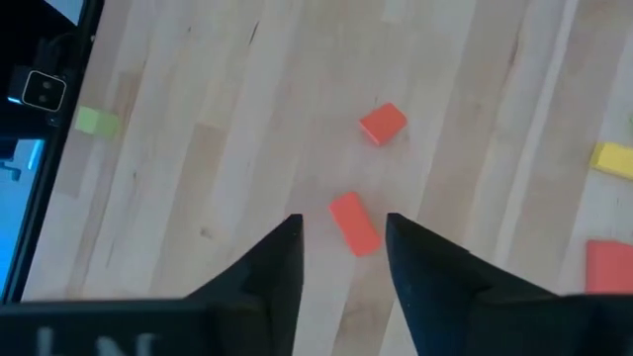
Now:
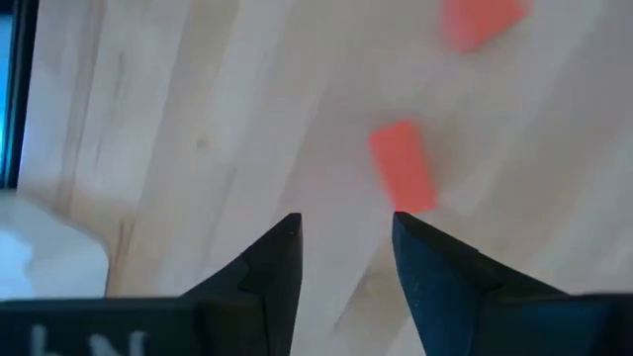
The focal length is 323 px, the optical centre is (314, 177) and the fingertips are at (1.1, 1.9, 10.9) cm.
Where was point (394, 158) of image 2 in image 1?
[348, 219]
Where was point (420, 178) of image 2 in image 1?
[367, 229]
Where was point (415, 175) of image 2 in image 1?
[364, 228]
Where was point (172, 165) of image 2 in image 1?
[179, 253]
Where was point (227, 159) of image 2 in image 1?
[225, 241]
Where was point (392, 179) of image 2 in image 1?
[349, 233]
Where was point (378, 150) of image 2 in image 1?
[336, 214]
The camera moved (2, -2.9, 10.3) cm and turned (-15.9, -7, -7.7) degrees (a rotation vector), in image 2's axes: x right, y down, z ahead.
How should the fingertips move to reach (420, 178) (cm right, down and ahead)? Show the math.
In image 1: (367, 229)
Lens distortion: small
Corrected for the turn = (367, 229) rotated by (15.9, 7, 7.7) degrees = (406, 149)
Parallax in y = 149 - 178 = -29 px
Pixels from centre = 149 - 177 = -28 px
Depth = (focal length * move down - pixels from centre * move ahead) / parallax = (323 * (-2.9) - (-28) * 10.3) / (-29) = (-936.7 - (-288.4)) / (-29) = -648.3 / (-29) = 22.4 cm
Right of the camera = (x - centre x) * depth / focal length = (420 - 314) * 22.4 / 323 = 7.4 cm
Down from the camera = (y - centre y) * depth / focal length = (178 - 177) * 22.4 / 323 = 0.1 cm
From the fingertips = (right, down, depth) - fingertips = (7.4, 0.1, 22.4) - (1.1, 1.9, 10.9) = (6.3, -1.8, 11.5) cm
Would the fingertips close on that exact spot? no
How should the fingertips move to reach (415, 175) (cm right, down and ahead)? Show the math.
In image 1: (364, 228)
Lens distortion: small
Corrected for the turn = (364, 228) rotated by (15.9, 7, 7.7) degrees = (404, 147)
Parallax in y = 147 - 175 = -28 px
Pixels from centre = 147 - 177 = -30 px
Depth = (focal length * move down - pixels from centre * move ahead) / parallax = (323 * (-2.9) - (-30) * 10.3) / (-28) = (-936.7 - (-309)) / (-28) = -627.7 / (-28) = 22.4 cm
Right of the camera = (x - centre x) * depth / focal length = (415 - 314) * 22.4 / 323 = 7.0 cm
Down from the camera = (y - centre y) * depth / focal length = (175 - 177) * 22.4 / 323 = -0.1 cm
From the fingertips = (right, down, depth) - fingertips = (7.0, -0.1, 22.4) - (1.1, 1.9, 10.9) = (5.9, -2.0, 11.5) cm
Would the fingertips close on that exact spot? no
